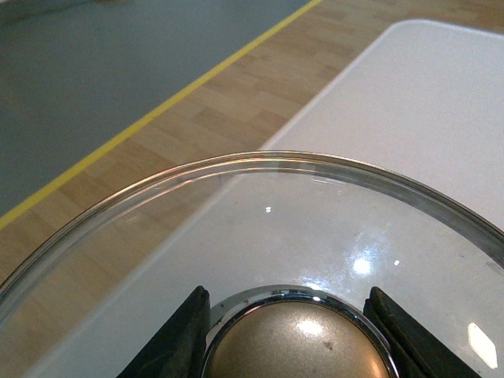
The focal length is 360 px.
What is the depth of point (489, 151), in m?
0.352
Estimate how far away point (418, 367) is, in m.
0.071
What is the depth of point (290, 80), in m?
1.848
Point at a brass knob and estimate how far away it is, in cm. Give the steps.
Pixel: (299, 372)
Edge pixels: (206, 368), (388, 368)
Apparent size = 388 - 206 = 182 px
True size: about 3.9 cm
Depth = focal length * true size / apparent size = 360 * 3.9 / 182 = 7.7 cm
